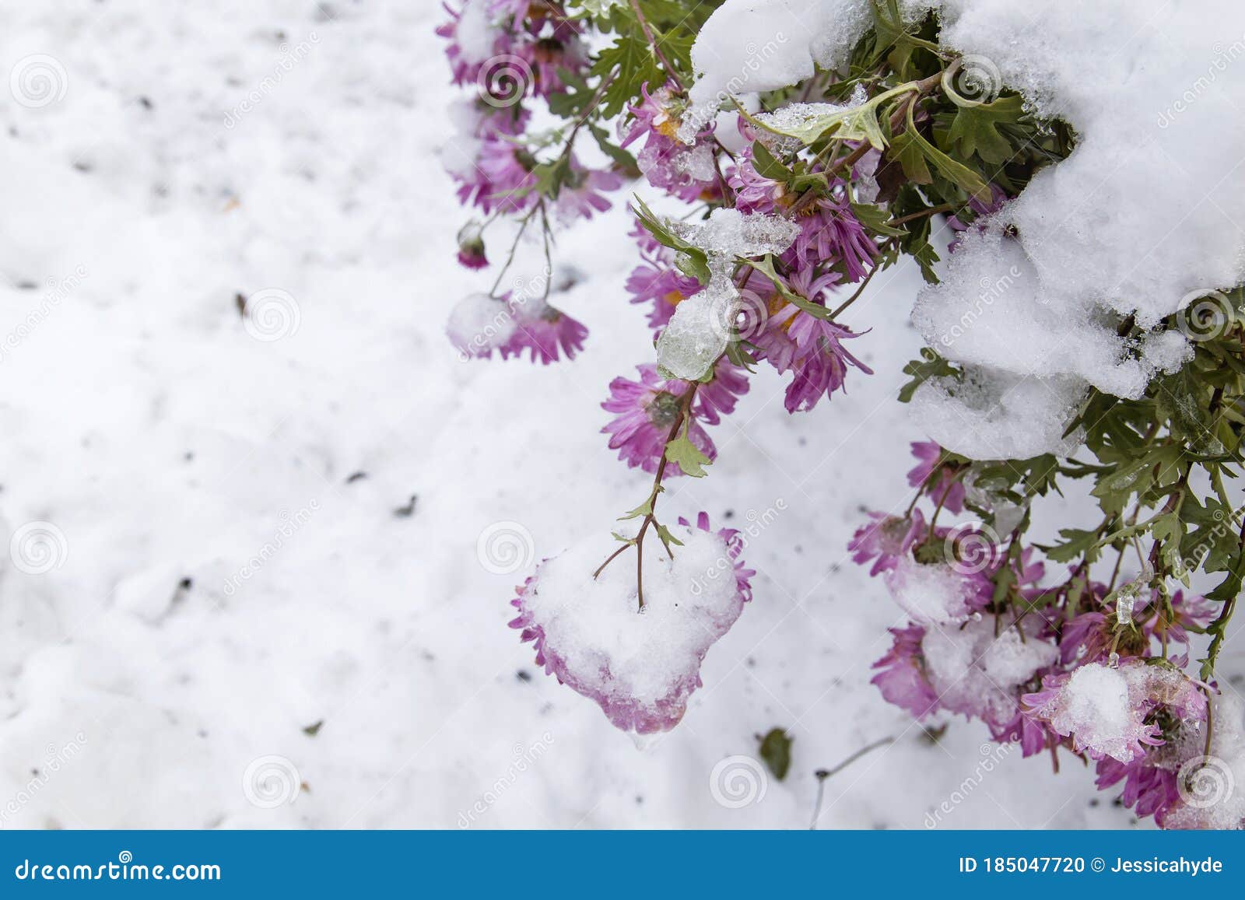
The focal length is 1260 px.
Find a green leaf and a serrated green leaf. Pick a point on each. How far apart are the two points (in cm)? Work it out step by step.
Green leaf: pixel (838, 121), depth ≈ 45.8 cm
Serrated green leaf: pixel (985, 130), depth ≈ 49.6 cm
Gap in the image plane ≈ 6.5 cm
Depth gap = 49.6 − 45.8 = 3.8 cm
Distance = √(gap in the image plane² + depth gap²) = √(6.5² + 3.8²) = 7.5 cm
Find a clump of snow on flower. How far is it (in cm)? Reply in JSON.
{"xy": [628, 634], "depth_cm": 53.1}
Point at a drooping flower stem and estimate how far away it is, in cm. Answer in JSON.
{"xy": [653, 501], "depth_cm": 49.7}
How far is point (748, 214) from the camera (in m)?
0.49
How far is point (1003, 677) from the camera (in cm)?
64.4
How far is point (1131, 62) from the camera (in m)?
0.48
